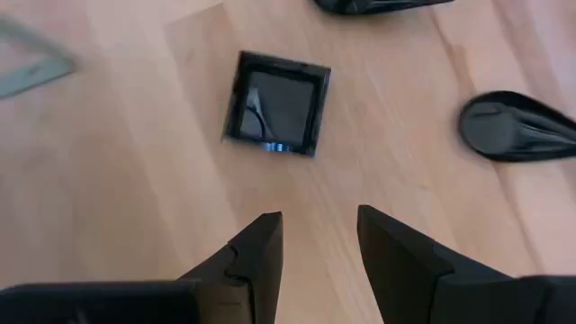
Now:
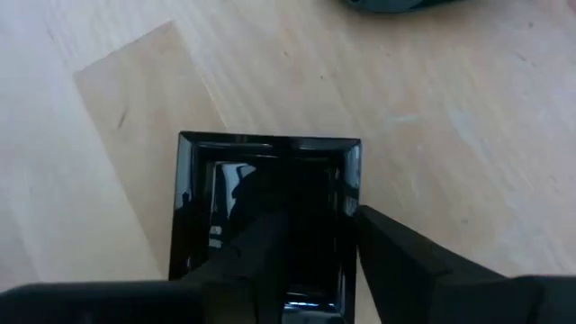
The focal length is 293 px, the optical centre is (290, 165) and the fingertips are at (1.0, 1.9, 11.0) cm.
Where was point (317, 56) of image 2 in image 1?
[303, 33]
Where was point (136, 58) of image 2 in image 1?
[202, 23]
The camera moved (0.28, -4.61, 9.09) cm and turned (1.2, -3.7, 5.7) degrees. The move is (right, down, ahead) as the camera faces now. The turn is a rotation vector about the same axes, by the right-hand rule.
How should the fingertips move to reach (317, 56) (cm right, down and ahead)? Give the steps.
Same point in image 1: (303, 33)
Lens distortion: small
With the camera's turn undone = (303, 33) rotated by (-1.2, 3.7, -5.7) degrees = (309, 38)
Parallax in y = 38 - 56 = -18 px
Pixels from centre = 38 - 165 = -127 px
Depth = (focal length · move down - pixels from centre · move ahead) / parallax = (293 · (-4.61) - (-127) · 9.09) / (-18) = (-1350.73 - (-1154.43)) / (-18) = -196.3 / (-18) = 10.9 cm
Right of the camera = (x - centre x) · depth / focal length = (317 - 290) · 10.9 / 293 = 1.0 cm
Down from the camera = (y - centre y) · depth / focal length = (56 - 165) · 10.9 / 293 = -4.1 cm
From the fingertips = (right, down, depth) - fingertips = (1.0, -4.1, 10.9) - (1.0, 1.9, 11.0) = (0.0, -6.0, -0.1) cm
Would the fingertips close on that exact spot? no
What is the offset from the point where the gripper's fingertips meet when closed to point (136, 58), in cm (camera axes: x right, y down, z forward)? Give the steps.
Same point in image 1: (202, 23)
Lens distortion: small
With the camera's turn undone = (202, 23) rotated by (-1.2, 3.7, -5.7) degrees = (210, 41)
Parallax in x = 210 - 136 = 74 px
Pixels from centre = 210 - 290 = -80 px
Depth = (focal length · move right - pixels from centre · move ahead) / parallax = (293 · 0.28 - (-80) · 9.09) / 74 = (82.04 - (-727.2)) / 74 = 809.24 / 74 = 10.9 cm
Right of the camera = (x - centre x) · depth / focal length = (136 - 290) · 10.9 / 293 = -5.7 cm
Down from the camera = (y - centre y) · depth / focal length = (58 - 165) · 10.9 / 293 = -4.0 cm
From the fingertips = (right, down, depth) - fingertips = (-5.7, -4.0, 10.9) - (1.0, 1.9, 11.0) = (-6.7, -5.9, -0.1) cm
Would the fingertips close on that exact spot? no
